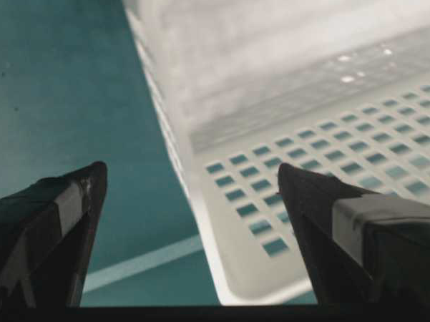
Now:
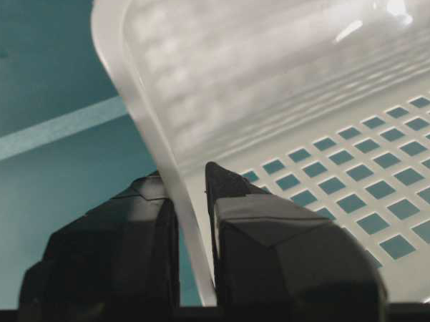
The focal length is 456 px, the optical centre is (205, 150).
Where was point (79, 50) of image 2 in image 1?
[168, 203]
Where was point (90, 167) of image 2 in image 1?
[163, 291]
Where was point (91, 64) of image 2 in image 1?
[176, 214]
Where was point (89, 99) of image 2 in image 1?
[170, 239]
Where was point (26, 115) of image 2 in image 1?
[121, 251]
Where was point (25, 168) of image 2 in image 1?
[113, 291]
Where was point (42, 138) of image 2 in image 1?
[130, 269]
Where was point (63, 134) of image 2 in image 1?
[146, 265]
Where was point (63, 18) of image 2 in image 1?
[160, 181]
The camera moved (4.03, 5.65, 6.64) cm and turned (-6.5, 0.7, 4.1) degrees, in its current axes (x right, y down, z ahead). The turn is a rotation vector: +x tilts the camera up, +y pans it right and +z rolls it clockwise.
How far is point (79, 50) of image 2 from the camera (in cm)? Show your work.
In image 1: (168, 203)
Lens distortion: small
With the camera's turn undone = (168, 203) rotated by (6.5, -0.7, -4.1) degrees = (165, 154)
Disparity in y = 154 - 50 = 104 px
Pixels from centre = 154 - 150 = 4 px
Depth = (focal length · move down - pixels from centre · move ahead) / disparity = (456 · 5.65 - 4 · 6.64) / 104 = (2576.4 - 26.56) / 104 = 2549.84 / 104 = 24.5 cm
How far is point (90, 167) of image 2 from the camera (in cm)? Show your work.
In image 1: (163, 291)
Lens distortion: small
With the camera's turn undone = (163, 291) rotated by (6.5, -0.7, -4.1) degrees = (167, 239)
Disparity in x = 167 - 90 = 77 px
Pixels from centre = 167 - 205 = -38 px
Depth = (focal length · move right - pixels from centre · move ahead) / disparity = (456 · 4.03 - (-38) · 6.64) / 77 = (1837.68 - (-252.32)) / 77 = 2090 / 77 = 27.1 cm
